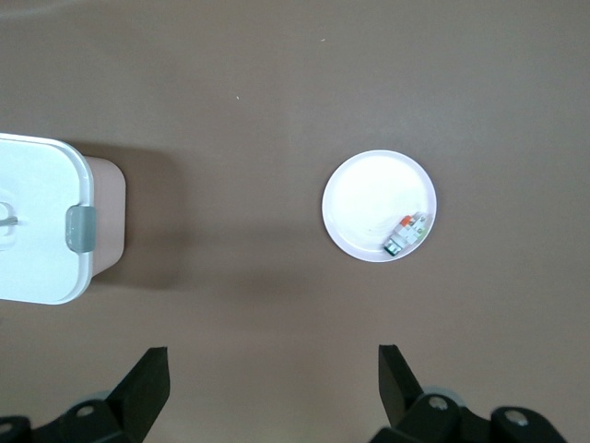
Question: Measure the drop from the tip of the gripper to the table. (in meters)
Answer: about 0.459 m

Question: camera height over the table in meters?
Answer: about 0.612 m

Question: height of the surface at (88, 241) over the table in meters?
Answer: about 0.150 m

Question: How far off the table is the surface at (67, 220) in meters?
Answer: about 0.156 m

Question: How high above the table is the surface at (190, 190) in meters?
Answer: about 0.000 m

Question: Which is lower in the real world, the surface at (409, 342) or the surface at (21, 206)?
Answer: the surface at (409, 342)

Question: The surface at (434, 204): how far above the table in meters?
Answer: about 0.015 m

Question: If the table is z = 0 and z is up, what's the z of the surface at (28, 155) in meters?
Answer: about 0.155 m

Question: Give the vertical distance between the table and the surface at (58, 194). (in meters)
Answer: about 0.154 m

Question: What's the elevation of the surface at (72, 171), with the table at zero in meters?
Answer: about 0.154 m

